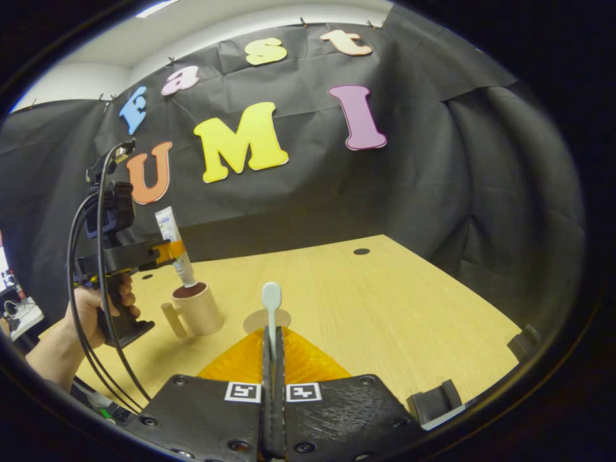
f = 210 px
(1) What's the range from the camera to the flat round coaster? Measure in centimetres. If something is missing from the image, reply 'missing'.
Solution: 35.0
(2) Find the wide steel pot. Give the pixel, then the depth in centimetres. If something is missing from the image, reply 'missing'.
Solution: missing
